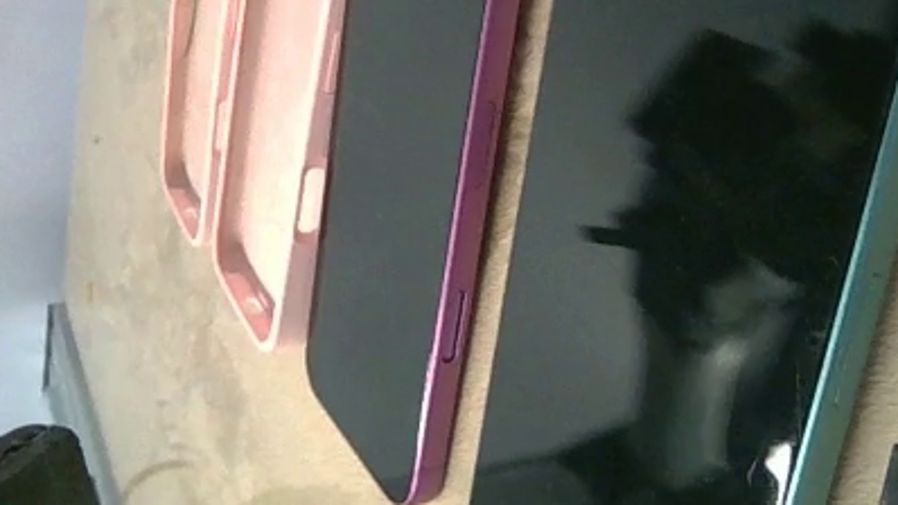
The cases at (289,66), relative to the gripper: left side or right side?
Left
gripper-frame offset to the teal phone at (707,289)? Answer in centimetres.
Right 3.1 cm, up 0.2 cm, forward 3.4 cm
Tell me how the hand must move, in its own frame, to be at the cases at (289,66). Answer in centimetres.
Left 6.4 cm, down 2.2 cm, forward 19.7 cm
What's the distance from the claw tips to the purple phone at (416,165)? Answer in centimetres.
10.8 cm
